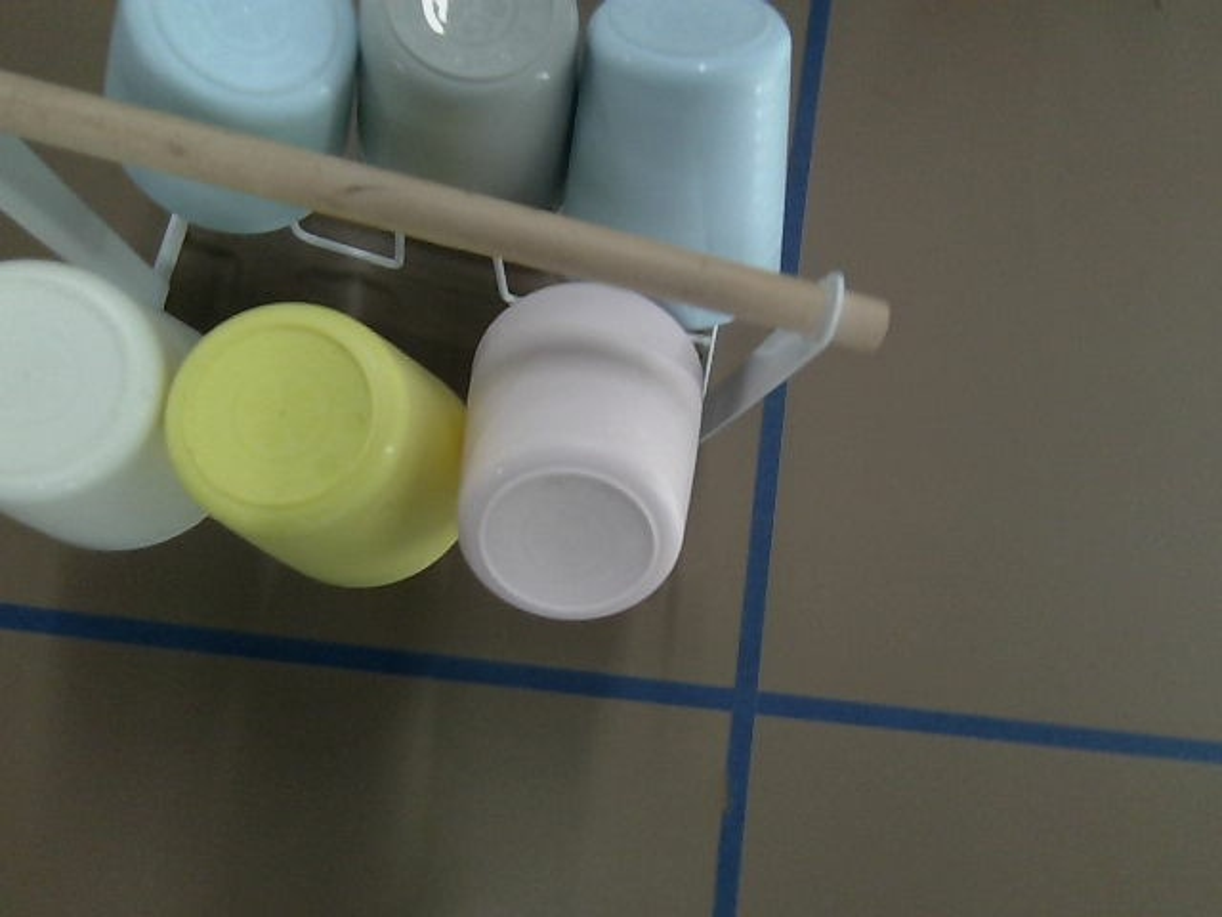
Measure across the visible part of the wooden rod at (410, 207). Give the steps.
Real size ≈ 1.2 cm
Edge pixels: (404, 231), (418, 179)
Apparent size = √((418 - 404)² + (231 - 179)²) = 54 px
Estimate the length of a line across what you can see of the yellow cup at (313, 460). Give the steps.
Real size ≈ 5.7 cm
Edge pixels: (257, 545), (391, 344)
Apparent size = √((391 - 257)² + (545 - 344)²) = 242 px
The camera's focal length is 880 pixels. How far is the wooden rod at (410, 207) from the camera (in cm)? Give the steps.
Depth = focal length · real size / apparent size = 880 · 1.2 / 54 = 19.6 cm
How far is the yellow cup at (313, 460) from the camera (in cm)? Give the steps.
Depth = focal length · real size / apparent size = 880 · 5.7 / 242 = 20.7 cm
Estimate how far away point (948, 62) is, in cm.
43.0
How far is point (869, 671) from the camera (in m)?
0.381
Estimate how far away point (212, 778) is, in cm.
34.1
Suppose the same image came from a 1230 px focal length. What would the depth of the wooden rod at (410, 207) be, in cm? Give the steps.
Depth = focal length · real size / apparent size = 1230 · 1.2 / 54 = 27.3 cm
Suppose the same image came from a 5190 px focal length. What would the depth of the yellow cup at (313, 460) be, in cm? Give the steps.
Depth = focal length · real size / apparent size = 5190 · 5.7 / 242 = 122.2 cm
